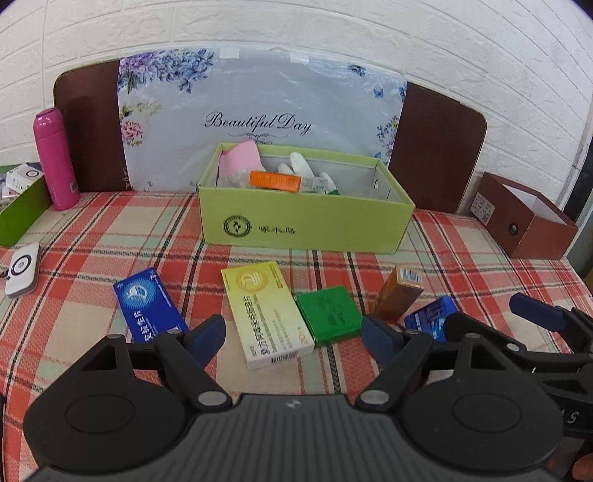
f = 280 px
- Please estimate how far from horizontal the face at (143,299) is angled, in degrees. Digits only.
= 1
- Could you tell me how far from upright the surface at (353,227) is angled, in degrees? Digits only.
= 1
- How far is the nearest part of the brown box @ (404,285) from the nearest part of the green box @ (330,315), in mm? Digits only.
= 18
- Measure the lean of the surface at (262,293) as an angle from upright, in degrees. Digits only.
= 89
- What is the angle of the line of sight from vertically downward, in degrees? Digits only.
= 51
